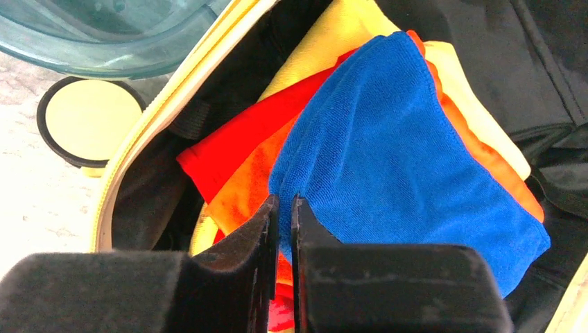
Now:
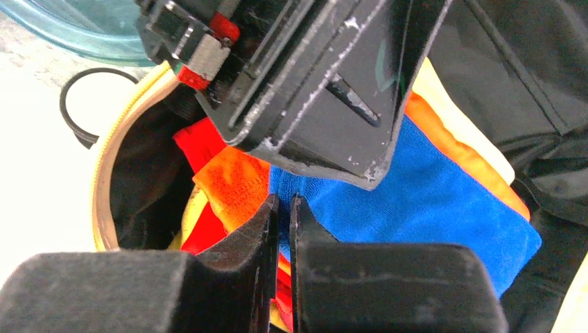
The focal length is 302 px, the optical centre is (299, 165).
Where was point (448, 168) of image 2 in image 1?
[477, 174]
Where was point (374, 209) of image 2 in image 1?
[397, 224]
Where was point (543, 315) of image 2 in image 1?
[543, 305]
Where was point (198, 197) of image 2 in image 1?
[206, 225]
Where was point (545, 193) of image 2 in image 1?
[552, 185]
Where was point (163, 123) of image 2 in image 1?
[165, 146]
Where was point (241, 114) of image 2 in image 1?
moved
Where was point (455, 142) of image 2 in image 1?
[481, 145]
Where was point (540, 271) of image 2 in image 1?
[542, 262]
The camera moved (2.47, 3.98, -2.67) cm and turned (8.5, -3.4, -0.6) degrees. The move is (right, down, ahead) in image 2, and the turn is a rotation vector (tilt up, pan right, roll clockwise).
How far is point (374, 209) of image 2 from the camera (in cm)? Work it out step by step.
In image 1: (397, 224)
Lens distortion: small
With the camera's turn undone = (397, 224) rotated by (-8.5, 3.4, 0.6) degrees = (421, 275)
Disparity in y = 275 - 209 = 66 px
Pixels from centre = 275 - 165 = 110 px
Depth = (focal length * move down - pixels from centre * move ahead) / disparity = (302 * 3.98 - 110 * (-2.67)) / 66 = (1201.96 - (-293.7)) / 66 = 1495.66 / 66 = 22.7 cm
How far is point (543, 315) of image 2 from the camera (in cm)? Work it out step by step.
In image 1: (543, 305)
Lens distortion: small
With the camera's turn undone = (543, 305) rotated by (-8.5, 3.4, 0.6) degrees = (597, 377)
Disparity in y = 377 - 315 = 62 px
Pixels from centre = 377 - 165 = 212 px
Depth = (focal length * move down - pixels from centre * move ahead) / disparity = (302 * 3.98 - 212 * (-2.67)) / 62 = (1201.96 - (-566.04)) / 62 = 1768 / 62 = 28.5 cm
